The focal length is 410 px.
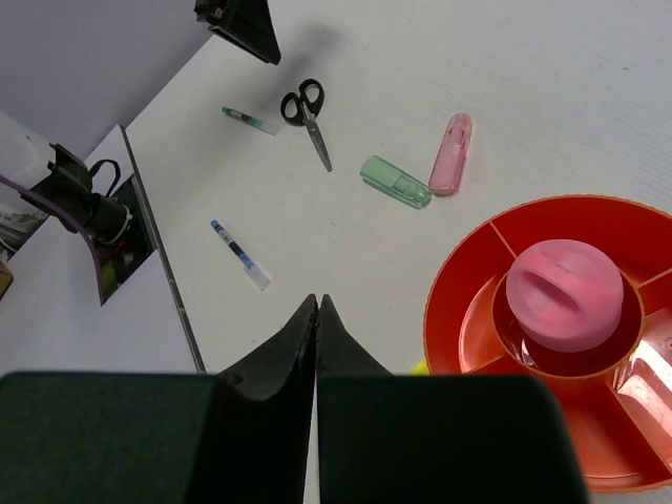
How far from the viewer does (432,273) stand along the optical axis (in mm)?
358

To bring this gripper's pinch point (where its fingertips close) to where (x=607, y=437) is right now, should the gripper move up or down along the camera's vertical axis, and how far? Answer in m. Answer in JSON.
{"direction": "down", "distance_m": 0.084}

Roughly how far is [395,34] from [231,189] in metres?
0.286

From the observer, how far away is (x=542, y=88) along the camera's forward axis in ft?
1.224

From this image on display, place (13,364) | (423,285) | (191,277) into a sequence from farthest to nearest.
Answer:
(13,364) → (191,277) → (423,285)

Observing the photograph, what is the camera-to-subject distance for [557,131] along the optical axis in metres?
0.350

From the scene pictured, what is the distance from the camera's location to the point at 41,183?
1.681 ft

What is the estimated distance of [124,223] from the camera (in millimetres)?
617

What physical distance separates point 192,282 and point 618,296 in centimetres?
46.4

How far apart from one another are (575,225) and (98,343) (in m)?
0.594

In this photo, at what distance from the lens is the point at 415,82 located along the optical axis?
45.6 cm

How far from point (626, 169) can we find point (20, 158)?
0.629m

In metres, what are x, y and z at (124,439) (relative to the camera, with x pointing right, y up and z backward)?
(-0.016, -0.014, -0.031)

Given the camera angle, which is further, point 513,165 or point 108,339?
point 108,339

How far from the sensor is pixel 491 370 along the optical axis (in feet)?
0.720

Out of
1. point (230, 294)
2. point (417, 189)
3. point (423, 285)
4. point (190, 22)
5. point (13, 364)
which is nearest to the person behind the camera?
point (423, 285)

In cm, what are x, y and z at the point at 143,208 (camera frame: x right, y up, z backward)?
(-30.2, 7.8, -64.0)

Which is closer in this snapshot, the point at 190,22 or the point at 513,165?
the point at 513,165

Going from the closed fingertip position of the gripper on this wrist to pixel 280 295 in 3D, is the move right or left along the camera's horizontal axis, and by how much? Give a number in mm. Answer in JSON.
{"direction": "left", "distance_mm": 52}

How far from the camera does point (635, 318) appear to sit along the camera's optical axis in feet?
0.565

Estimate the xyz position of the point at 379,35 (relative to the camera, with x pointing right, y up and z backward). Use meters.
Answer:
(0.055, 0.284, -0.519)

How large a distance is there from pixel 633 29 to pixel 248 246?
1.403 ft

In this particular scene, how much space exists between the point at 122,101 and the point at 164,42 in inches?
5.61

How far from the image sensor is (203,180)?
59.3 centimetres

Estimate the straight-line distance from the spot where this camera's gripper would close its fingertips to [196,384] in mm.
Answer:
116

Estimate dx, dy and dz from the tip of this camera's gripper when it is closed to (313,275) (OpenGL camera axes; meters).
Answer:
(-0.017, -0.001, -0.273)

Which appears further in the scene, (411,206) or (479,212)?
(411,206)
